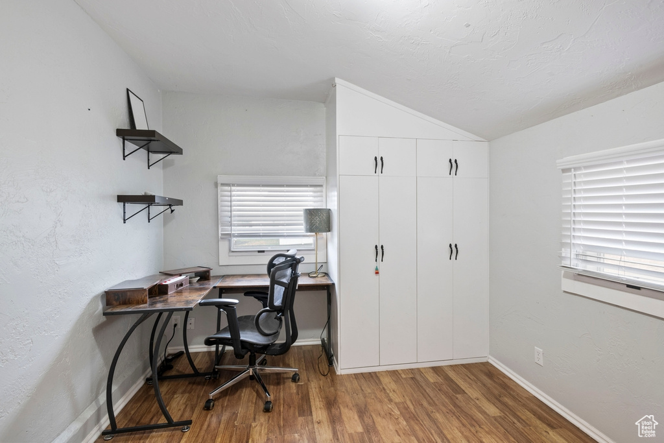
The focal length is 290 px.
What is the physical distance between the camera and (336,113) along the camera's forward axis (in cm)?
261

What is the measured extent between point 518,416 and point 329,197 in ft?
7.72

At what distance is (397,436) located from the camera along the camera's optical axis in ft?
6.25

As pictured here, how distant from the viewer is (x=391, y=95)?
102 inches

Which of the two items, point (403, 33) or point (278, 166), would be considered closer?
point (403, 33)

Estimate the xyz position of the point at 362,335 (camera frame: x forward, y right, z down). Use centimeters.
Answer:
(267, 28, 104)

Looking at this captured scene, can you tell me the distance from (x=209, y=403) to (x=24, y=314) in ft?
4.27

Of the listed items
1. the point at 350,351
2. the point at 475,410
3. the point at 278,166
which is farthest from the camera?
the point at 278,166

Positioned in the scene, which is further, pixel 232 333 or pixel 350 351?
pixel 350 351

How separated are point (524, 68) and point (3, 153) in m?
2.78

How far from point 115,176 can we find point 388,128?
2.25 meters

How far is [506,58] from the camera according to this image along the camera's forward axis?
178cm

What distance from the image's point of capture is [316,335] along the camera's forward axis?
10.6 ft

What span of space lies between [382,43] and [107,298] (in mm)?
2515

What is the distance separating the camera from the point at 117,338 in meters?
2.18

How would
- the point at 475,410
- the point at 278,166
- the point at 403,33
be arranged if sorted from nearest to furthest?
1. the point at 403,33
2. the point at 475,410
3. the point at 278,166

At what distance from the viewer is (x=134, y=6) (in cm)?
173

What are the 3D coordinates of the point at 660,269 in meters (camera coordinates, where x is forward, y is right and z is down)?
(1.58, 1.77, 0.26)

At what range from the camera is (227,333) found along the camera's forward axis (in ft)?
7.45

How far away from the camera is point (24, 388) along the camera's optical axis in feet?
4.67

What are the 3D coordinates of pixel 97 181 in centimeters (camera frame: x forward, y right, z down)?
(194, -156, -26)

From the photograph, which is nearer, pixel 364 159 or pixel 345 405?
pixel 345 405

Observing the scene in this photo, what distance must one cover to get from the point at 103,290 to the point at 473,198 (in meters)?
3.15
